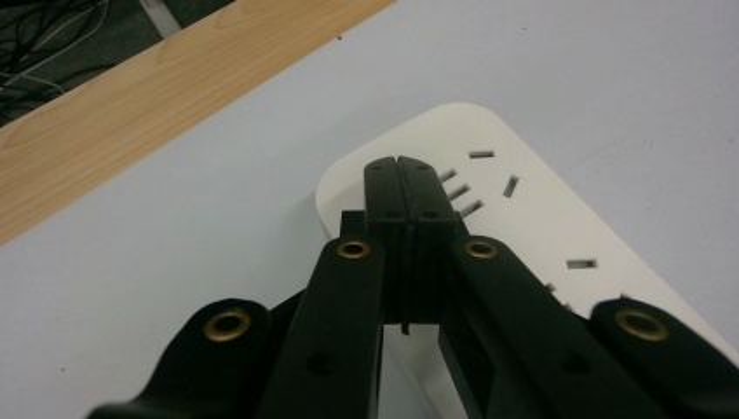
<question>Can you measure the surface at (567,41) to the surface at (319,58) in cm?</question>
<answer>about 12 centimetres</answer>
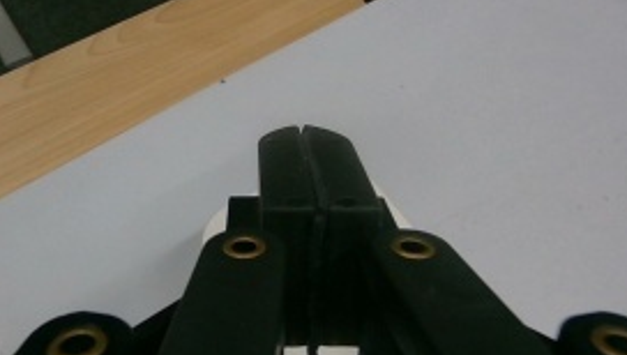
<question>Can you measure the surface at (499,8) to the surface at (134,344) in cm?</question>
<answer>about 30 centimetres</answer>
